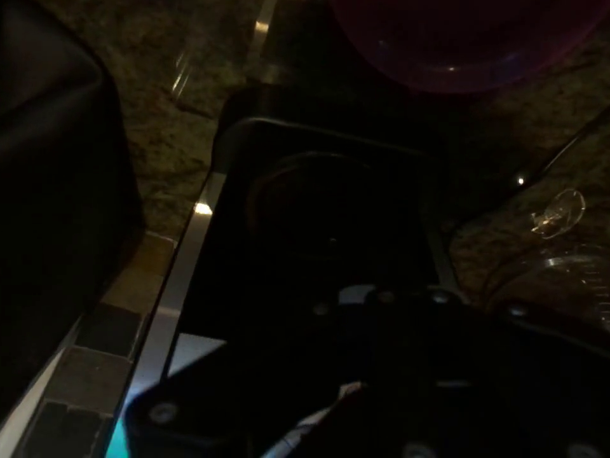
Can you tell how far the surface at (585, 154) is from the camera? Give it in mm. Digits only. 400
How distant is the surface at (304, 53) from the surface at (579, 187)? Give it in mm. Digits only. 277
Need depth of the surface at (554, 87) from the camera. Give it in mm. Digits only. 359
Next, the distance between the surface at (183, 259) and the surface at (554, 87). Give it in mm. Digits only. 303
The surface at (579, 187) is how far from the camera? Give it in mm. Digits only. 427
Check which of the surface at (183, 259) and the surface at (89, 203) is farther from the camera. surface at (89, 203)
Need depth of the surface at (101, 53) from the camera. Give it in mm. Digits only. 365
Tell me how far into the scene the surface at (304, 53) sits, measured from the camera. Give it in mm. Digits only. 354
